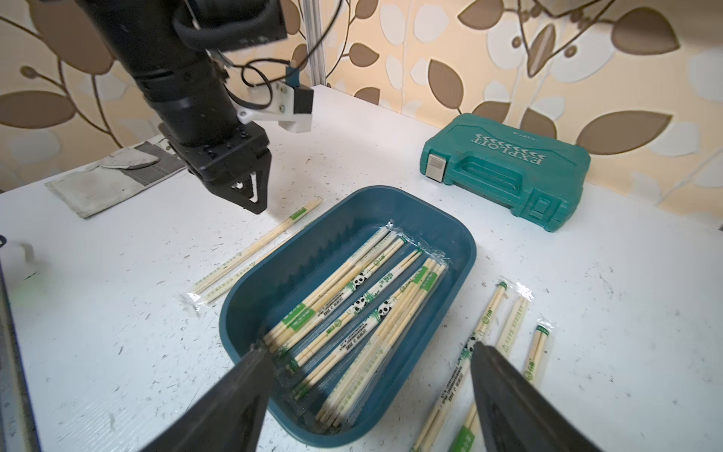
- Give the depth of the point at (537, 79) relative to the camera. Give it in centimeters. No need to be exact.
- 49 centimeters.
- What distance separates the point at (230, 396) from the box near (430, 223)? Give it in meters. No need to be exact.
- 0.28 meters.
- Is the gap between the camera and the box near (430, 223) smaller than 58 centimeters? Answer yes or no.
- Yes.
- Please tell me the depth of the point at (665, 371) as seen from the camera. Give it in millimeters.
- 254 millimeters.
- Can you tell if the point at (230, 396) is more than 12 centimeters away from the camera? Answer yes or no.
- No.
